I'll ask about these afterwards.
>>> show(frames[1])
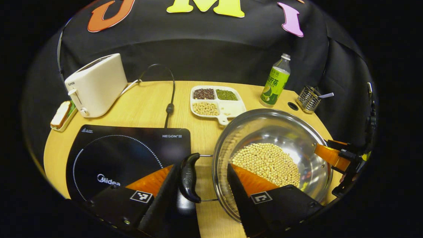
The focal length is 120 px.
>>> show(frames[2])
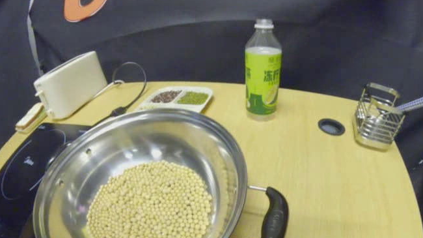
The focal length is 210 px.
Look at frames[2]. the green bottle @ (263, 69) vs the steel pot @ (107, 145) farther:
The green bottle.
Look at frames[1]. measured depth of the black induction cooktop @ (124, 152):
14.6 cm.
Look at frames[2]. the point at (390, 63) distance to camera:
44.3 cm.
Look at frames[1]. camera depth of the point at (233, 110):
31.1 cm.
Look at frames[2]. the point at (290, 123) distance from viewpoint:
38.3 cm.
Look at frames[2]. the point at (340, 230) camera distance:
18.0 cm.
